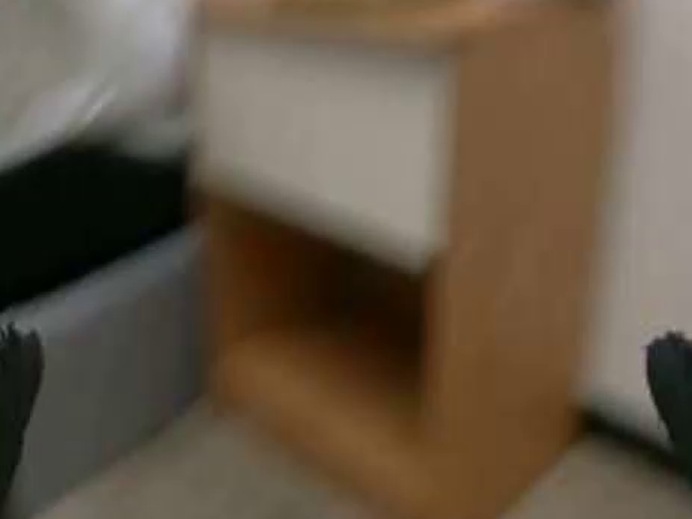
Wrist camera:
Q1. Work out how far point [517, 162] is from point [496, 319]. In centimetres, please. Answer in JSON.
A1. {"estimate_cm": 12.4}

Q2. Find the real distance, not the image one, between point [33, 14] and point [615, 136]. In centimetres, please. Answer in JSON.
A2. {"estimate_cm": 65.6}

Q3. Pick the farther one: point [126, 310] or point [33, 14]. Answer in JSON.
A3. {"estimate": "point [126, 310]"}

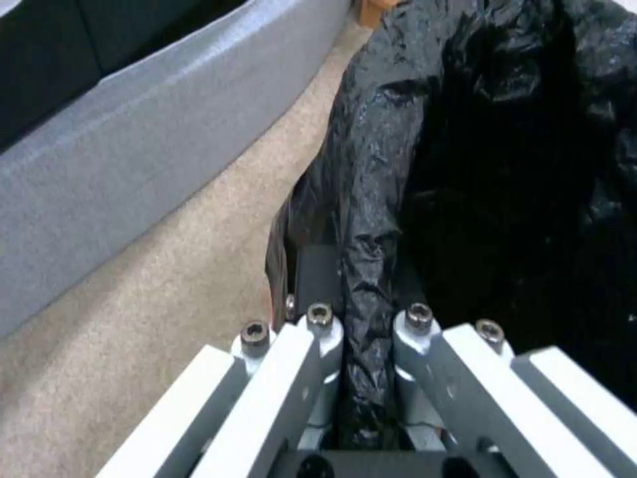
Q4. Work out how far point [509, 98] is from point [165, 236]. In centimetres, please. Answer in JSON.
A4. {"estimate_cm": 49.9}

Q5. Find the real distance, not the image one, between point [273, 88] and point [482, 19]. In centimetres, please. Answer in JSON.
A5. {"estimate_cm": 51.6}

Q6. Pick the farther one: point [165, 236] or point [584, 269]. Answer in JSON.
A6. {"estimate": "point [165, 236]"}

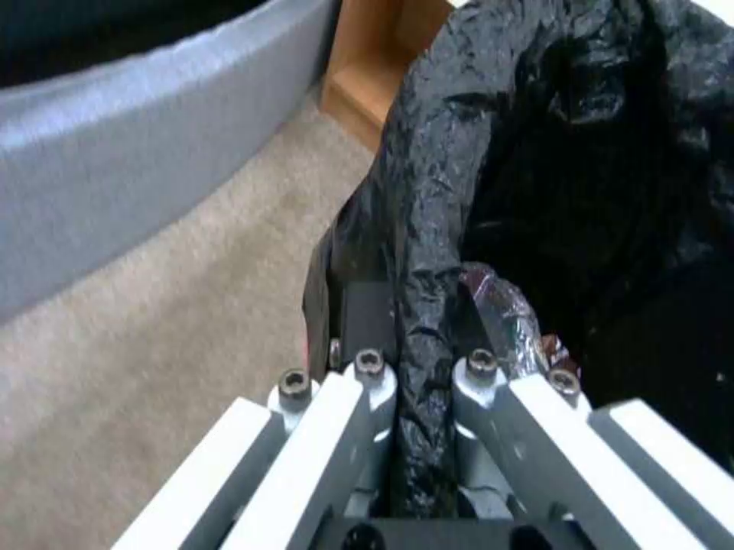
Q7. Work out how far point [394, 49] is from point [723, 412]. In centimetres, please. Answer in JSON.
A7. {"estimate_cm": 86.3}

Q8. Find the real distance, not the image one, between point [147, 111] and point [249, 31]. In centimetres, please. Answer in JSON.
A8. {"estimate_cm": 18.3}

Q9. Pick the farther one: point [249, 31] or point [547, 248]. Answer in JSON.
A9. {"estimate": "point [249, 31]"}

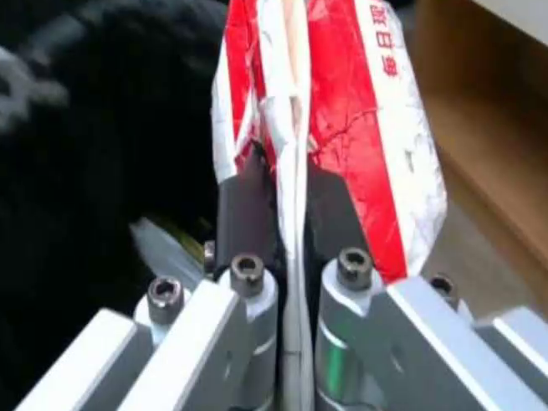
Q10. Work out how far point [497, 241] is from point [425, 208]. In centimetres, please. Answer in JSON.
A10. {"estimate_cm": 66.7}

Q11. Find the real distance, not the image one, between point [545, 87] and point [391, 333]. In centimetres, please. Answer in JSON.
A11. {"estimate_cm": 100.7}

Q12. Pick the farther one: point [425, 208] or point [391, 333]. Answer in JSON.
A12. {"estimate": "point [425, 208]"}

